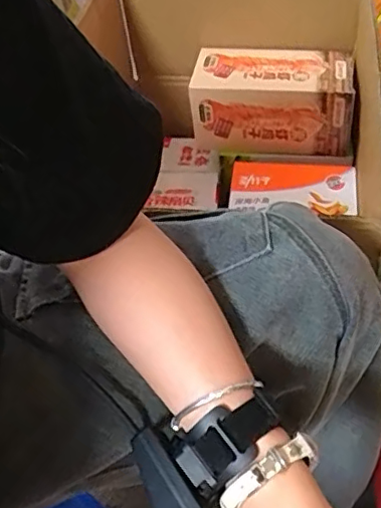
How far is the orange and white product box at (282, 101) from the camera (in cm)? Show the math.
Opposite edges: (188, 99), (354, 104)
Physical size ≈ 24.5 cm
Size in pixels = sqrt((354 - 188)^2 + (104 - 99)^2) = 166 px
Focal length ≈ 570 px
Depth = focal length * physical size / size in pixels = 570 * 24.5 / 166 = 84.1 cm
